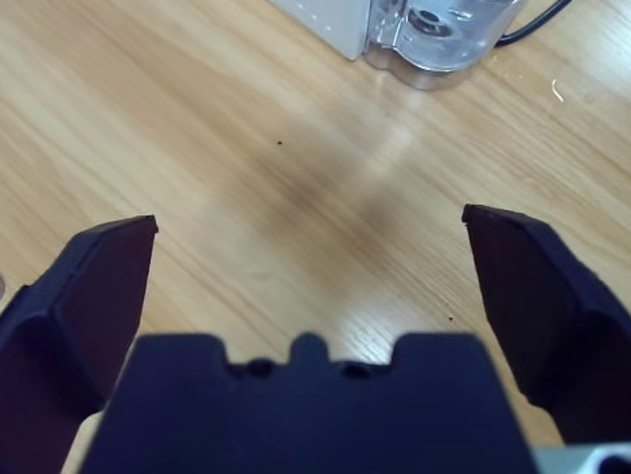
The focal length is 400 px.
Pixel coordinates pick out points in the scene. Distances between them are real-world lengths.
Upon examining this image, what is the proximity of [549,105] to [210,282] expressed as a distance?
0.254 meters

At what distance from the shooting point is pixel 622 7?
0.274 metres

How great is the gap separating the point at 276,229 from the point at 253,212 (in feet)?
0.064

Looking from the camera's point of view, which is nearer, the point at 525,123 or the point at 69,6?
the point at 525,123

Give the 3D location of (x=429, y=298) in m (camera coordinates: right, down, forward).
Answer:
(0.073, 0.039, 0.257)

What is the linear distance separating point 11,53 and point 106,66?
76 mm

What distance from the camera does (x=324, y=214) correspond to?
26.6 cm

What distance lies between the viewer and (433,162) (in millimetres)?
267

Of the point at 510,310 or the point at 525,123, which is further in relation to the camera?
the point at 525,123

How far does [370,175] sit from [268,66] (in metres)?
0.105

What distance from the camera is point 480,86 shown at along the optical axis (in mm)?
272

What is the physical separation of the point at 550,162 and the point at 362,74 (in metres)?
0.137

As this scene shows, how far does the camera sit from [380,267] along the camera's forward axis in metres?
0.261

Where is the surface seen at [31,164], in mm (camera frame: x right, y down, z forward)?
(-200, -51, 276)

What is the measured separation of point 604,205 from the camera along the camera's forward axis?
260mm

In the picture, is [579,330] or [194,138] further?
[194,138]

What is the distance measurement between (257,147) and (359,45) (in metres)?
0.093

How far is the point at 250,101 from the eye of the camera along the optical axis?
27.6cm

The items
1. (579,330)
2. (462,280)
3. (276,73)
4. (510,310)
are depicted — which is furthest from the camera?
(276,73)

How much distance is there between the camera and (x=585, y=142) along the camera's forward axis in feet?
0.870

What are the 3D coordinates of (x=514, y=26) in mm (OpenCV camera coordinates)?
(136, -144, 276)

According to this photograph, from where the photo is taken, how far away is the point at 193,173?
0.892ft

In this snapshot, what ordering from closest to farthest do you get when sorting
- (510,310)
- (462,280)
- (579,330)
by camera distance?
(579,330)
(510,310)
(462,280)
